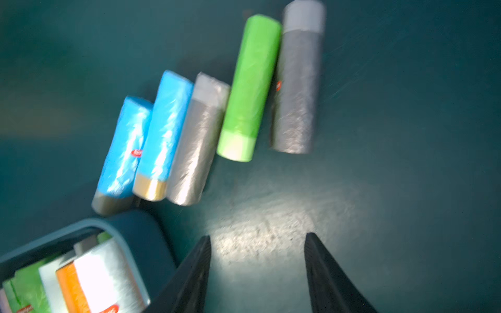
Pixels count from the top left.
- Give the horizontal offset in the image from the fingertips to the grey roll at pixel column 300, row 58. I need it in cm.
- Right 4.5 cm.
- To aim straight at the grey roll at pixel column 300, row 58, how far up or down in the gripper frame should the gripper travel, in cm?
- Up 8.6 cm.
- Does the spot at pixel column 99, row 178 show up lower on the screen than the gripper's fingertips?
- No.
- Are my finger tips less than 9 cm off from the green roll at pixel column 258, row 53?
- No.
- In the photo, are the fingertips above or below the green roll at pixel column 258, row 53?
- Below.
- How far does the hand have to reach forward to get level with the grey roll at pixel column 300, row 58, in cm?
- 13.7 cm.
